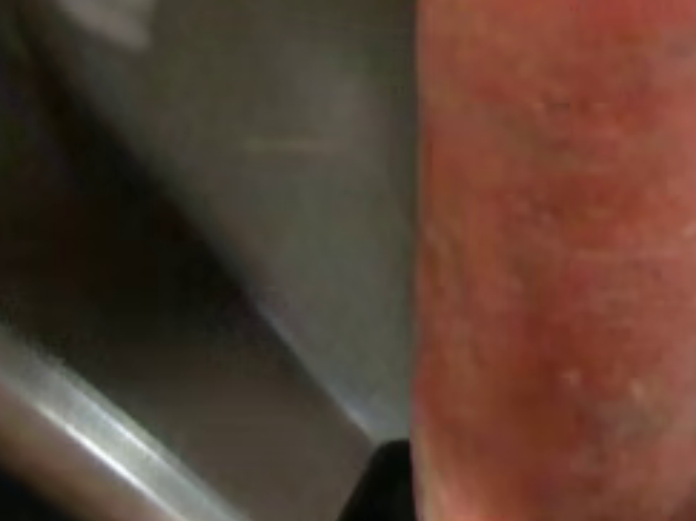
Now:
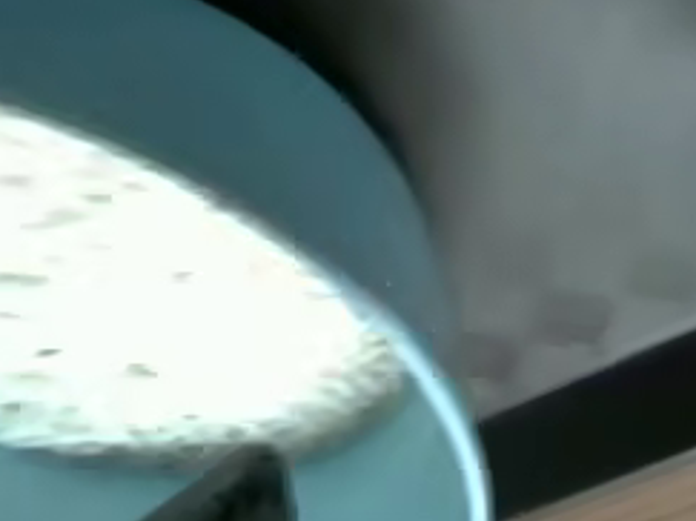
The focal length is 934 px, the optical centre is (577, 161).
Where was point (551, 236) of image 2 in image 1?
out of view
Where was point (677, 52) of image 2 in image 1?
out of view
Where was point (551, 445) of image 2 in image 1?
out of view
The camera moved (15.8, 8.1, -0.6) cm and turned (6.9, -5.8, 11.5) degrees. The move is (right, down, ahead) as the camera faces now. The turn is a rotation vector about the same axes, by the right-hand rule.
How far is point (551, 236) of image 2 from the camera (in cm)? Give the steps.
In image 1: out of view, so can't triangulate
Depth by eye ≈ 14.2 cm
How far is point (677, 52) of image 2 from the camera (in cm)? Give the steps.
In image 1: out of view, so can't triangulate
Depth by eye ≈ 12.4 cm
